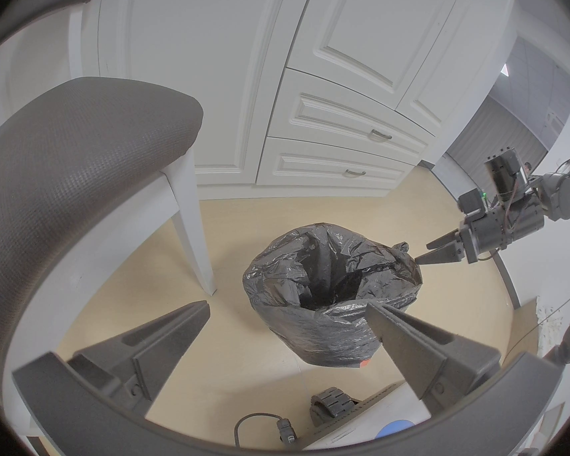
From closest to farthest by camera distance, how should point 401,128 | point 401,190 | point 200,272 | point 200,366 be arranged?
point 200,272
point 200,366
point 401,128
point 401,190

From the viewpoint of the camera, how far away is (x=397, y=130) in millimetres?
505

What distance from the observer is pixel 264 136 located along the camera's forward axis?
42.9 cm

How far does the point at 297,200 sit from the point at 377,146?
1.258 feet

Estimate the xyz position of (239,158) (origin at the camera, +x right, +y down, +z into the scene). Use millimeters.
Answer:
(-133, -201, 468)

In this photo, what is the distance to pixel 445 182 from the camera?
1.713 meters

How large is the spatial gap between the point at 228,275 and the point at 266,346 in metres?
0.213

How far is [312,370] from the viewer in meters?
0.366

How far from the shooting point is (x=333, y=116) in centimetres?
42.0

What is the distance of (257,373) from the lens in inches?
13.16

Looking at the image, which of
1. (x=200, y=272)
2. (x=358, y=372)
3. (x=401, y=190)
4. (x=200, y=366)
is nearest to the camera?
(x=200, y=272)

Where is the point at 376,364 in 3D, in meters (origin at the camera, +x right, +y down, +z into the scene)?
(0.279, 0.423, 0.409)

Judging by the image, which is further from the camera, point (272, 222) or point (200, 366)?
point (272, 222)

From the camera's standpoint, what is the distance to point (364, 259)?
321mm

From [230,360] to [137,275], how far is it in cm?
32.8

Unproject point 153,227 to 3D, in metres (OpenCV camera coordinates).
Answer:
(-0.108, 0.001, 0.121)

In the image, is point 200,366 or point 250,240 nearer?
point 200,366

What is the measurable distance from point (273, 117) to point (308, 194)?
1.273 ft

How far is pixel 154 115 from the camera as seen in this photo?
0.072m

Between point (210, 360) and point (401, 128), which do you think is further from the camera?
point (401, 128)

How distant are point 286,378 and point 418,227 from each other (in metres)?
1.043

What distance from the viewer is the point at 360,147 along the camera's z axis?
1.790 ft

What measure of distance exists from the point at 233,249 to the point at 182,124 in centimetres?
46.2
